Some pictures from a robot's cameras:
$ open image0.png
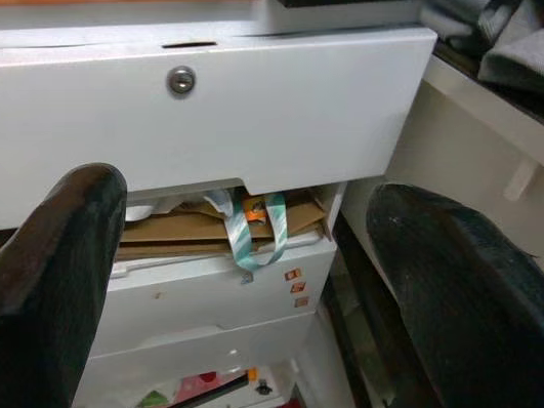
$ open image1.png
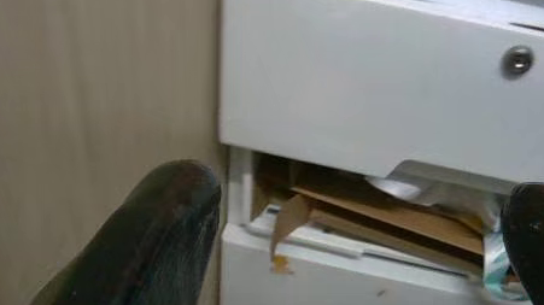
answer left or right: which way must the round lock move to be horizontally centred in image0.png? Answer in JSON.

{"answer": "right"}

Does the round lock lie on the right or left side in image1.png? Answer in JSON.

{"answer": "right"}

